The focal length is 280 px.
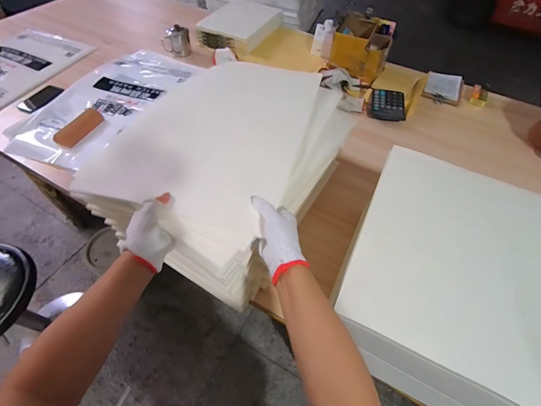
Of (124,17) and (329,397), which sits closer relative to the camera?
(329,397)

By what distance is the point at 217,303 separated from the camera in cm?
137.7

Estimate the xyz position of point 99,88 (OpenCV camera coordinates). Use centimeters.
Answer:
(-63.4, -42.6, 104.7)

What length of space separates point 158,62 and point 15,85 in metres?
0.51

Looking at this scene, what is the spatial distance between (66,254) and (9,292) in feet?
2.34

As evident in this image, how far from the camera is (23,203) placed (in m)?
1.66

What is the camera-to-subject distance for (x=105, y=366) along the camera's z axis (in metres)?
1.16

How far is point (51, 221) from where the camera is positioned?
5.322ft

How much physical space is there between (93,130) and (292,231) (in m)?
0.82

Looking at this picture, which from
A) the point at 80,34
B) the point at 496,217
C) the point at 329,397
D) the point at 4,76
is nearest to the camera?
the point at 329,397

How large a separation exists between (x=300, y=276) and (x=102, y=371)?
3.940ft

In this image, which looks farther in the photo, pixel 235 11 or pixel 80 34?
pixel 80 34

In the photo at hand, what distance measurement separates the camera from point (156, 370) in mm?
1220

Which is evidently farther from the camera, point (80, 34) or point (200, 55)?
point (80, 34)

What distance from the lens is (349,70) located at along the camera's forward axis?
44.69 inches

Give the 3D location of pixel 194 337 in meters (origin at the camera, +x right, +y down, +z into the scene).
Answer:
(-0.350, 0.620, 1.308)

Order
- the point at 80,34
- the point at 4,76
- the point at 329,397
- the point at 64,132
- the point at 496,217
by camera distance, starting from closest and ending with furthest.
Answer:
the point at 329,397, the point at 496,217, the point at 64,132, the point at 4,76, the point at 80,34

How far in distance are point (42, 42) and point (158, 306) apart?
125.3 centimetres

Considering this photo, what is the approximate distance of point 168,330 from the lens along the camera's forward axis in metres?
1.31

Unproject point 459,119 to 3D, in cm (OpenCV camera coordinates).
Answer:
(62.8, -27.8, 94.7)

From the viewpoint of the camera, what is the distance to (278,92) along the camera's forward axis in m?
0.69

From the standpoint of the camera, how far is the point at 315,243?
64.2 cm

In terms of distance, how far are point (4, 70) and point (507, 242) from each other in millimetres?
1734
